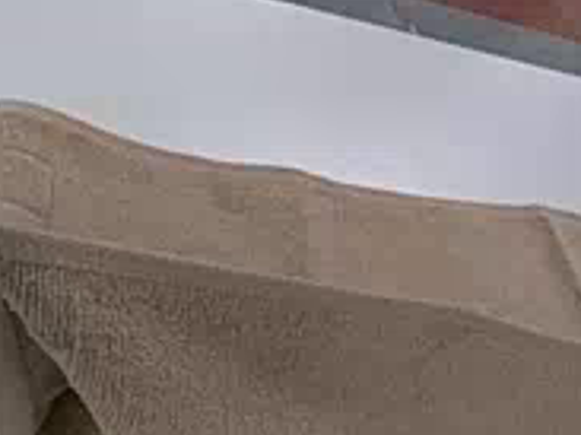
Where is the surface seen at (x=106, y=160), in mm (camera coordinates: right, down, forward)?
(-102, -31, 369)

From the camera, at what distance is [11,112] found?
36.0 centimetres

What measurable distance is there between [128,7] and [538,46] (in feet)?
7.985

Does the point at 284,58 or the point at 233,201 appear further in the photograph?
the point at 284,58

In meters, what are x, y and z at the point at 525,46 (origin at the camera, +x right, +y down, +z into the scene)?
(0.833, -0.617, 2.586)

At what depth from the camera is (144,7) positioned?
0.470 m

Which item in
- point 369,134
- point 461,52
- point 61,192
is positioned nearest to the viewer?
point 61,192

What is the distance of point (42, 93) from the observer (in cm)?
38.5

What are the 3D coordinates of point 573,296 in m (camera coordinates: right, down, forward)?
(0.179, 0.051, 0.464)

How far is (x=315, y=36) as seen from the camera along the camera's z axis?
0.533m

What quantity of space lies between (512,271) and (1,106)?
1.080ft

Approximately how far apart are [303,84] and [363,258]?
14.6cm

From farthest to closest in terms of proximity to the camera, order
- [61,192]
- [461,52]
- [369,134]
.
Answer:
[461,52] → [369,134] → [61,192]

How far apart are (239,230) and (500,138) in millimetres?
259

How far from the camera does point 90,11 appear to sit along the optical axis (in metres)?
0.444

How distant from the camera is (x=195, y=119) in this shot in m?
0.426

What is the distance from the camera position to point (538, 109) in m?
0.602

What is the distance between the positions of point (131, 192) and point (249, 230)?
7.0 cm

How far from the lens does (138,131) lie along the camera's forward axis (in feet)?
1.312

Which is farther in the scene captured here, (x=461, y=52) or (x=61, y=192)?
(x=461, y=52)

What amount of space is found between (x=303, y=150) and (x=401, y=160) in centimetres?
7.6

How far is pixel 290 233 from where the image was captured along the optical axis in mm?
401
